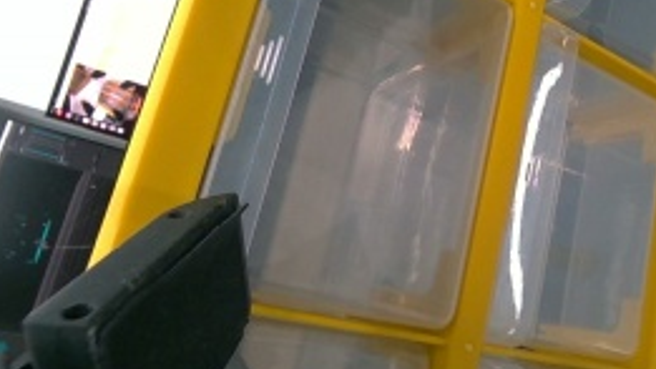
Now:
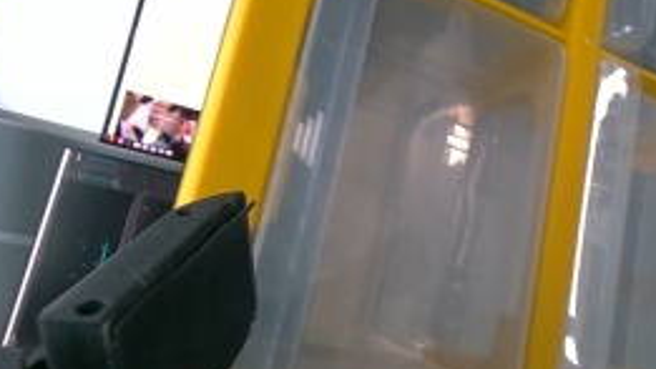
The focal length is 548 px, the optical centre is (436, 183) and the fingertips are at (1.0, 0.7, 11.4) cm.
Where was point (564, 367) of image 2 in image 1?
[497, 300]
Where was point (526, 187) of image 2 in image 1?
[470, 136]
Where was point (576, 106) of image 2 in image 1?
[519, 66]
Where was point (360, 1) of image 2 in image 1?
out of view
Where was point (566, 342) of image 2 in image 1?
[500, 279]
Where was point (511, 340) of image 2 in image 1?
[450, 271]
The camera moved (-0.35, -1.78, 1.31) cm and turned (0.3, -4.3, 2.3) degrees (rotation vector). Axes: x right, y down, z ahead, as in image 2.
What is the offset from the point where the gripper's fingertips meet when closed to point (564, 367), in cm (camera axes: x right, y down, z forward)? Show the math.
In image 1: (497, 300)
Lens distortion: small
With the camera's turn undone = (497, 300) rotated by (-0.3, 4.3, -2.3) degrees = (544, 301)
Disparity in y = 301 - 367 = -66 px
Pixels from centre = 301 - 183 = 118 px
Depth = (focal length · move down - pixels from centre · move ahead) / disparity = (548 · (-1.78) - 118 · 1.31) / (-66) = (-975.44 - 154.58) / (-66) = -1130.02 / (-66) = 17.1 cm
Right of the camera = (x - centre x) · depth / focal length = (564 - 436) · 17.1 / 548 = 4.0 cm
Down from the camera = (y - centre y) · depth / focal length = (367 - 183) · 17.1 / 548 = 5.7 cm
Offset = (right, down, depth) - fingertips = (4.0, 5.7, 17.1) - (1.0, 0.7, 11.4) = (3.0, 5.0, 5.7) cm
Between the fingers? no
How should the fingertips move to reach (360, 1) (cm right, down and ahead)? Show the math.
In image 1: out of view, so can't triangulate
Depth by eye ≈ 14.3 cm
Right of the camera = (x - centre x) · depth / focal length = (360 - 436) · 14.3 / 548 = -2.0 cm
Down from the camera = (y - centre y) · depth / focal length = (1 - 183) · 14.3 / 548 = -4.7 cm
Offset = (right, down, depth) - fingertips = (-2.0, -4.7, 14.3) - (1.0, 0.7, 11.4) = (-3.0, -5.4, 2.9) cm
Between the fingers? no
